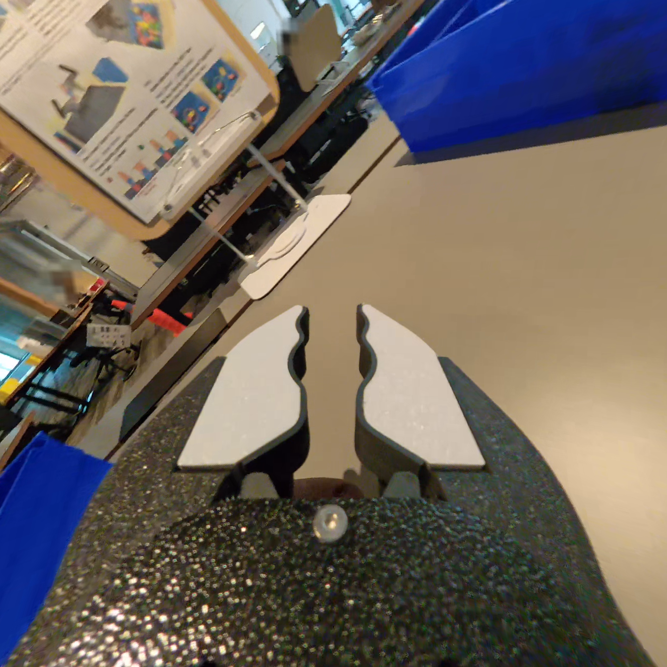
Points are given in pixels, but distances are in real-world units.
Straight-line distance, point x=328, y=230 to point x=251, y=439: 405 mm.
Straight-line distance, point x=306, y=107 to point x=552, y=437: 2236 mm.
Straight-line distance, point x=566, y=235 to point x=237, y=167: 2591 mm.
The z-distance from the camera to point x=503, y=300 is 190 mm.
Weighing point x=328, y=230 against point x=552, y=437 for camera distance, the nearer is point x=552, y=437.
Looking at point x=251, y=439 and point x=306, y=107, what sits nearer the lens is point x=251, y=439.
